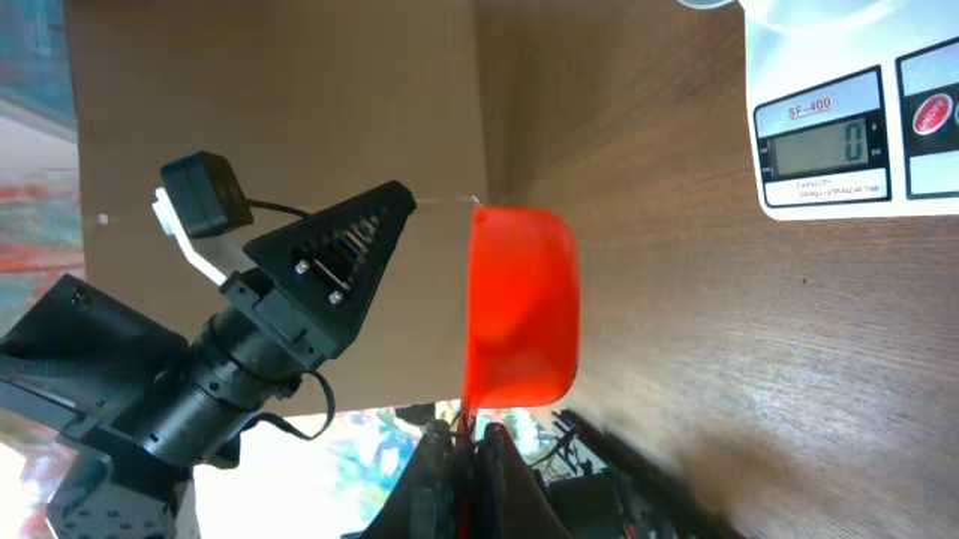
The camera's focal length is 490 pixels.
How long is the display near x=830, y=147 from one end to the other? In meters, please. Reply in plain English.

In the real world, the longest dimension of the display near x=830, y=147 is about 0.046 meters.

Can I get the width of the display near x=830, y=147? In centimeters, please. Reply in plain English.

Measured across, the display near x=830, y=147 comes to 1.9 centimeters.

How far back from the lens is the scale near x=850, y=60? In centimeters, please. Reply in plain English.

Relative to the camera, the scale near x=850, y=60 sits at a depth of 20.8 centimeters.

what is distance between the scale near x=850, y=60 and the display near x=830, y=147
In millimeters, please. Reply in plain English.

The direct distance between the scale near x=850, y=60 and the display near x=830, y=147 works out to 38 millimeters.

